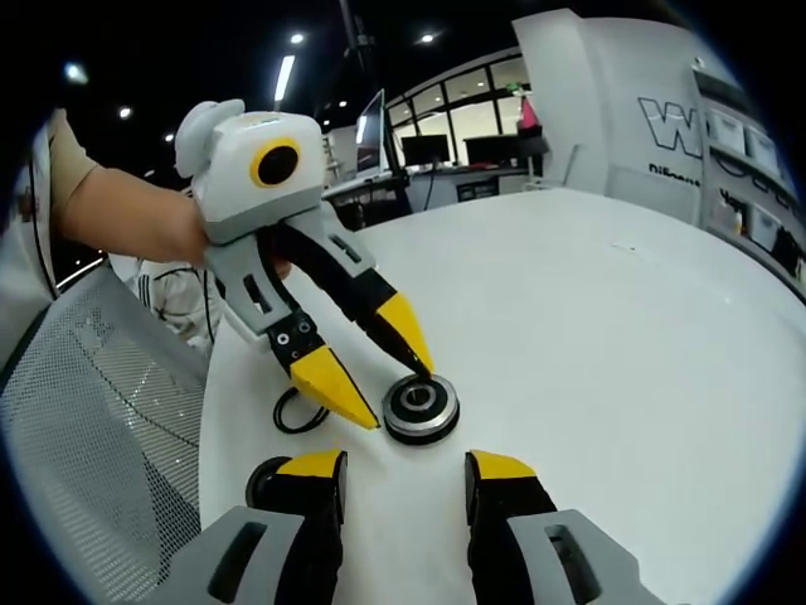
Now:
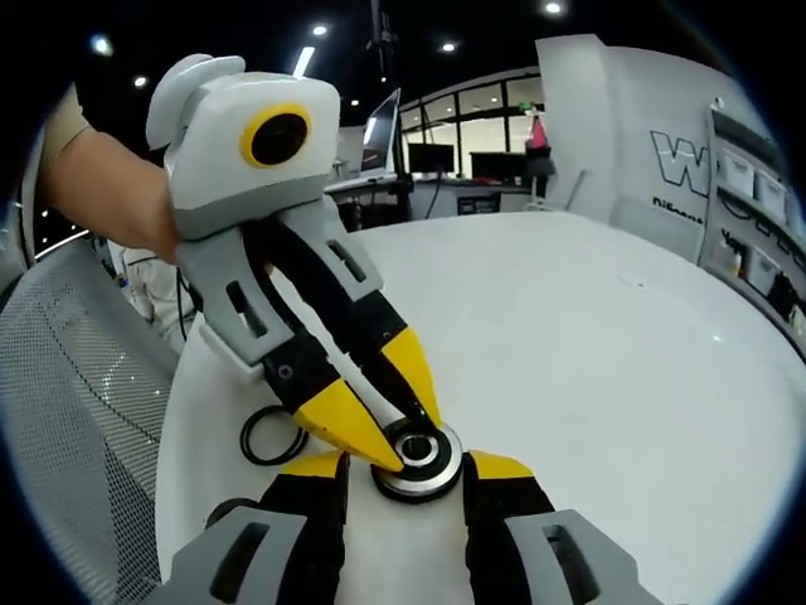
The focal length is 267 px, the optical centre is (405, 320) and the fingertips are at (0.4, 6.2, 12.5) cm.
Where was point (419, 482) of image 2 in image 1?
[421, 423]
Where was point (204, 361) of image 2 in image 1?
[235, 348]
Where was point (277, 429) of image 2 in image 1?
[304, 402]
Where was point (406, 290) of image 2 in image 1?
[409, 279]
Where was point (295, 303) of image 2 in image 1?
[309, 289]
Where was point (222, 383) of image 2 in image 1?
[253, 367]
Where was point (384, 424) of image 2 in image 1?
[393, 381]
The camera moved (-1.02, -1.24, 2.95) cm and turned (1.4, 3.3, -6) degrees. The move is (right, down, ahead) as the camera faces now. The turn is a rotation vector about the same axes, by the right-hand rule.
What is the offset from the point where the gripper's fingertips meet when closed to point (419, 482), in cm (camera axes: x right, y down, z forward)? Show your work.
In image 1: (421, 423)
Lens distortion: too large to triangulate
Estimated depth ≈ 9.7 cm
Right of the camera ≈ 0.6 cm
Down from the camera ≈ 6.8 cm
From the fingertips = (right, down, depth) − fingertips = (0.6, 6.8, 9.7) − (0.4, 6.2, 12.5) = (0.2, 0.6, -2.8) cm
Is that point where the fingertips would close? maybe
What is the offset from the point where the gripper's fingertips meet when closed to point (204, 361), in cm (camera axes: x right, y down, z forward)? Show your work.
In image 1: (235, 348)
Lens distortion: too large to triangulate
Estimated depth ≈ 19.1 cm
Right of the camera ≈ -18.3 cm
Down from the camera ≈ 3.7 cm
From the fingertips = (right, down, depth) − fingertips = (-18.3, 3.7, 19.1) − (0.4, 6.2, 12.5) = (-18.7, -2.5, 6.6) cm
Is that point where the fingertips would close? no
